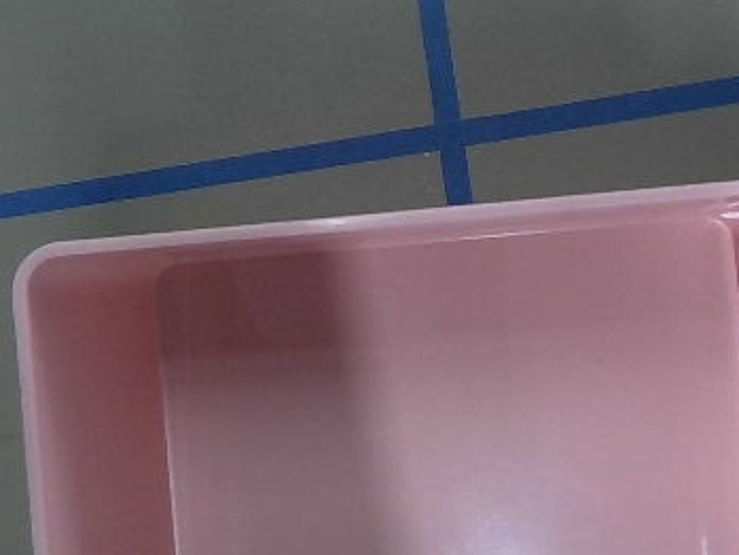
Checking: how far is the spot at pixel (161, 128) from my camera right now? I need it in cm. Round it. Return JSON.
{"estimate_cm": 39}
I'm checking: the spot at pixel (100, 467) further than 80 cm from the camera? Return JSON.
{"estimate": false}
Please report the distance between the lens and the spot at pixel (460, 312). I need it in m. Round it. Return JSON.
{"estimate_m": 0.38}
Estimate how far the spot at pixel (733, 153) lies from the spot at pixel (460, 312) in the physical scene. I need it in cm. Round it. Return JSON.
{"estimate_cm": 12}
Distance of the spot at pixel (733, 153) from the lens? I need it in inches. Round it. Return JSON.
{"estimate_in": 15}
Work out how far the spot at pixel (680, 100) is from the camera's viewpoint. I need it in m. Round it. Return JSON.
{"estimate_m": 0.37}
